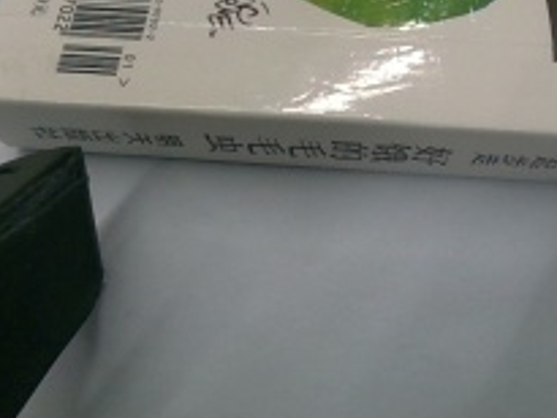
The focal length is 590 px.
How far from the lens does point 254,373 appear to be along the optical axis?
0.314ft

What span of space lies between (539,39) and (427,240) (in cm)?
3.7

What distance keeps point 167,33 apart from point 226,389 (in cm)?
5.5

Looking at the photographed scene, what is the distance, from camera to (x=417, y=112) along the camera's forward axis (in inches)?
3.18

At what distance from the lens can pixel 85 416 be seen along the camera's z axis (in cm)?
9.6

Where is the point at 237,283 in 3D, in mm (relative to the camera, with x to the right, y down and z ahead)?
(-6, 12, 101)

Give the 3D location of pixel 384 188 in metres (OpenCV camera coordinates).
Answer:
(0.019, -0.004, 0.103)

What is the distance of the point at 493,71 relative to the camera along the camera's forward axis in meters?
0.081

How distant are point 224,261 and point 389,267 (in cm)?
2.8

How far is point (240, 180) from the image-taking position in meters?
0.106

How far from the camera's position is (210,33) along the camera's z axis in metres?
0.088

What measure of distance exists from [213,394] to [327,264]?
0.089 feet

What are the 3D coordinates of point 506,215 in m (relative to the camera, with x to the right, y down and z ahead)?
(0.040, 0.001, 0.099)

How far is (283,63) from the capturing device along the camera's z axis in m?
0.085

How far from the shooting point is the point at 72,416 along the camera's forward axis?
0.317 ft

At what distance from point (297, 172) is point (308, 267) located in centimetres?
1.7

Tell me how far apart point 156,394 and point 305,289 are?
0.028 metres

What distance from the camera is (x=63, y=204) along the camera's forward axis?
80 mm
